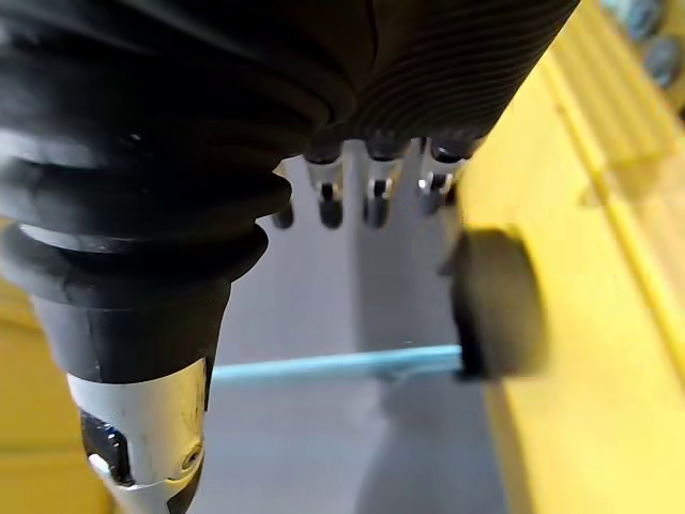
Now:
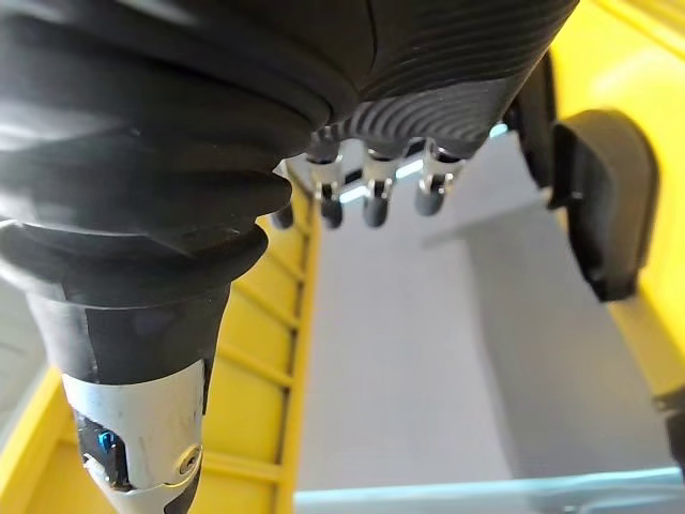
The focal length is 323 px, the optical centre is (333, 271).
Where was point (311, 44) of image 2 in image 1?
on the gripper
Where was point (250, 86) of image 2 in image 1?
on the gripper
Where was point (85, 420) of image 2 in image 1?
on the gripper
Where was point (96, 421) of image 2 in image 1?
on the gripper
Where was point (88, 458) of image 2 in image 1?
on the gripper
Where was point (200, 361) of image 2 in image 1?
on the gripper
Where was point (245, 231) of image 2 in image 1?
on the gripper
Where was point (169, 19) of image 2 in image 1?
on the gripper
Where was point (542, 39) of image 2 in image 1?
on the gripper
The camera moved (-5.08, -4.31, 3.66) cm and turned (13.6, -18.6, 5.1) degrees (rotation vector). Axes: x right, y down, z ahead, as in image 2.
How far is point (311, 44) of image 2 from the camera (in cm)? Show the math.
In image 1: it moves with the camera, so can't triangulate
Depth by eye ~ 4.8 cm
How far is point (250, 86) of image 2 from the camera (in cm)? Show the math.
In image 1: it moves with the camera, so can't triangulate
Depth by eye ~ 5.0 cm
